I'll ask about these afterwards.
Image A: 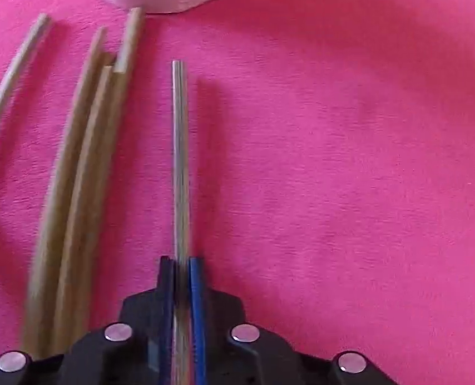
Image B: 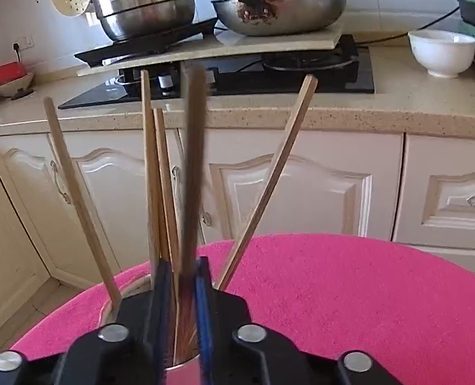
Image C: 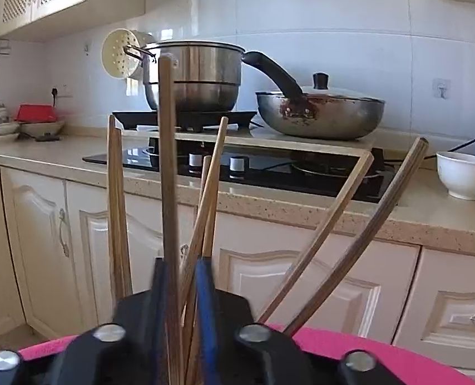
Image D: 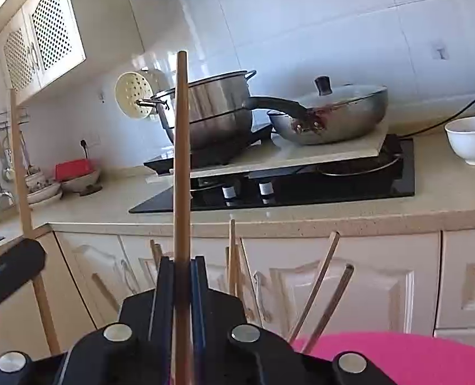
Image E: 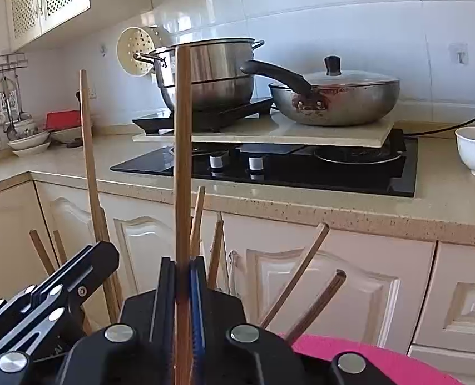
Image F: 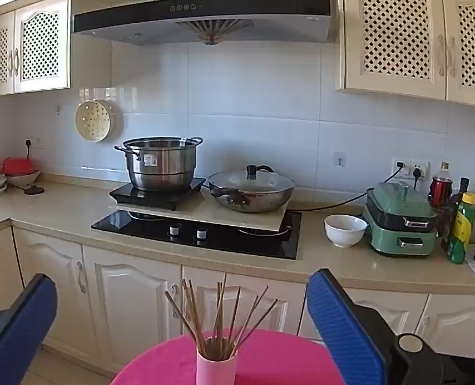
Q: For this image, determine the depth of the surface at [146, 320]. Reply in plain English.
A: Maybe 115.5cm.
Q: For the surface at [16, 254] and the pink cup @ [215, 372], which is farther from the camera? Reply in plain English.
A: The surface at [16, 254] is deeper.
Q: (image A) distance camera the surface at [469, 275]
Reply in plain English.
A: Its depth is about 12.6cm.
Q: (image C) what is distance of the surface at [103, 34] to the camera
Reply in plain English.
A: Somewhere near 131.9cm.
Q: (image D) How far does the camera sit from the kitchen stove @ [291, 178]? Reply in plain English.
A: It's about 83.4cm away.
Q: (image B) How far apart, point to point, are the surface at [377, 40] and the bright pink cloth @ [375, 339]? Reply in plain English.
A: Around 81.9cm, point to point.
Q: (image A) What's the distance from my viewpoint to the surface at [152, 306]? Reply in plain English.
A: Roughly 8.8cm.
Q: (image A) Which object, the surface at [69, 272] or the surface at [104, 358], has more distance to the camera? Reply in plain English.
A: The more distant is the surface at [69, 272].
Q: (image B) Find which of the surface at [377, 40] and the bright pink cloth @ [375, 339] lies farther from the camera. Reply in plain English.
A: Looks like the surface at [377, 40].
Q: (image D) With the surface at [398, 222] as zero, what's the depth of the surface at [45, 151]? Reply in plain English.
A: 108.8cm behind.
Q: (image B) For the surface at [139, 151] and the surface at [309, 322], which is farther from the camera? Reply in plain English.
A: Looks like the surface at [139, 151].
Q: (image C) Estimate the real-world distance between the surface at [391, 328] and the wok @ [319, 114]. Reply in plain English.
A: I'd say 41.5cm.
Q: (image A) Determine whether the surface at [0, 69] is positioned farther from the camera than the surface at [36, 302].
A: Yes.
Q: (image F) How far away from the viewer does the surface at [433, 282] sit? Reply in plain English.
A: It's 87.7cm away.
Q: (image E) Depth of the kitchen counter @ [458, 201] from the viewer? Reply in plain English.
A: That's 47.1cm.
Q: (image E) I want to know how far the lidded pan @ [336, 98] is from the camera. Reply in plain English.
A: Close to 62.0cm.
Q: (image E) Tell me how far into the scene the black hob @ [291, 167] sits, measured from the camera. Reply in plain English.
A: 71.4cm or so.
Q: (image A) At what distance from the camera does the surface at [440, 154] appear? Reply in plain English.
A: Close to 13.4cm.
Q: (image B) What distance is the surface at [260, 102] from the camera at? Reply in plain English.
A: 54.7cm from the camera.
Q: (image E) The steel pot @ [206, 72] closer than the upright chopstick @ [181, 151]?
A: No.
